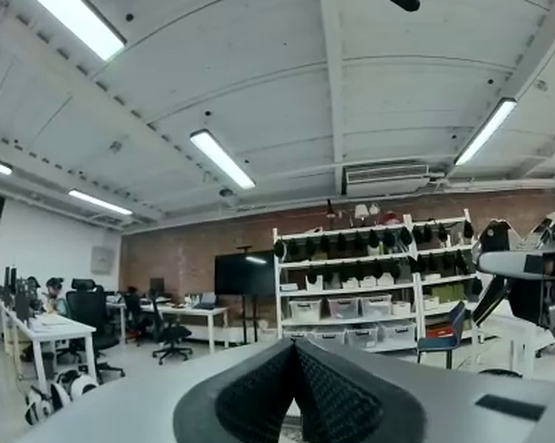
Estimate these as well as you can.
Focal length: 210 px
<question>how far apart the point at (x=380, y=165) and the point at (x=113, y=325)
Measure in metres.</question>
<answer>About 4.35m apart.</answer>
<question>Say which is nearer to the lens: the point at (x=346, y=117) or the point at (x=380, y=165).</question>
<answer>The point at (x=346, y=117) is nearer the lens.</answer>
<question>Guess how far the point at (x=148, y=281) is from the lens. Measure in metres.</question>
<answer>The point at (x=148, y=281) sits about 4.28m away.</answer>
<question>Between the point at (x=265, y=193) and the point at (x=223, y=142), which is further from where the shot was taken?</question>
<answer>The more distant is the point at (x=265, y=193).</answer>
